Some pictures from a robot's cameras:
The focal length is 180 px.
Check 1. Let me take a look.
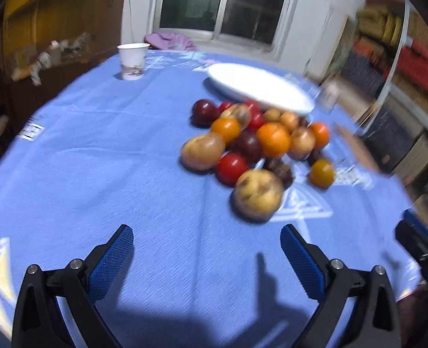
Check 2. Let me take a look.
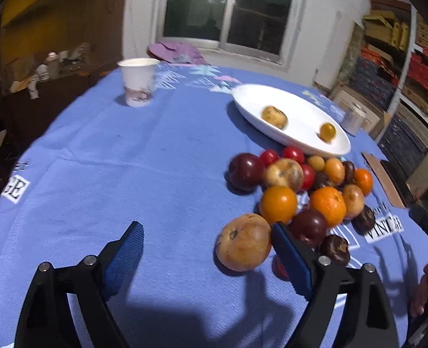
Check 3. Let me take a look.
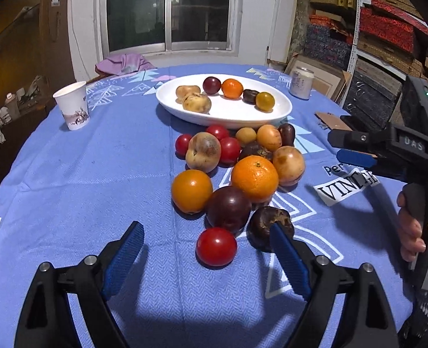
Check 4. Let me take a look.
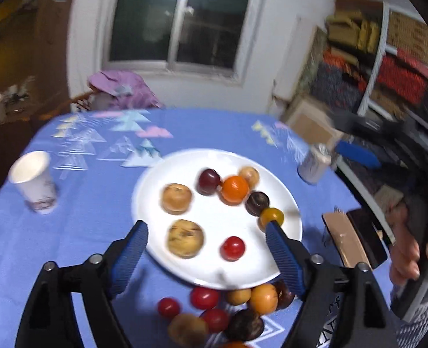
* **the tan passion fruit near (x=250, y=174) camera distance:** 0.311 metres
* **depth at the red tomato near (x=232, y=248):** 0.207 metres
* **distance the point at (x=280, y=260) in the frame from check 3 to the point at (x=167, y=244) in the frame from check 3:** 0.092 metres
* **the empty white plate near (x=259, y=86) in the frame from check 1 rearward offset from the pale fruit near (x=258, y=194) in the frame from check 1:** 0.275 metres
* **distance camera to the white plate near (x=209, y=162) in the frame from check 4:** 0.347 metres
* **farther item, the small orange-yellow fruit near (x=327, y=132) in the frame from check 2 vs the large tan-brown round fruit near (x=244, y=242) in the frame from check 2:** The small orange-yellow fruit
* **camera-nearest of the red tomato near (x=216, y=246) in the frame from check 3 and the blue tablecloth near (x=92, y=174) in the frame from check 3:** The red tomato
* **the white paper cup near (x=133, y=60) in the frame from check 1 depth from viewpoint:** 0.306 metres
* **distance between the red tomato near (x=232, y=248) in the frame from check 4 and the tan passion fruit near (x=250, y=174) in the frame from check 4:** 0.144 metres
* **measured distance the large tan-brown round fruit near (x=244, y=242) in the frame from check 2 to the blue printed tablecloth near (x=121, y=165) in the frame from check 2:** 0.156 metres
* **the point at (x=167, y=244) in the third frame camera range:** 0.138 metres
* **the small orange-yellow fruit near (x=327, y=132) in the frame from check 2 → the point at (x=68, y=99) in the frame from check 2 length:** 1.237 metres
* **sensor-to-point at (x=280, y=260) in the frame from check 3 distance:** 0.090 metres
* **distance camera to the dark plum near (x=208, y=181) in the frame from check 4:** 0.281 metres
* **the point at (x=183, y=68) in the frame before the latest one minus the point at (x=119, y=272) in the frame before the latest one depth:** 0.488 metres
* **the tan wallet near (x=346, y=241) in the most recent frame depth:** 0.277 metres
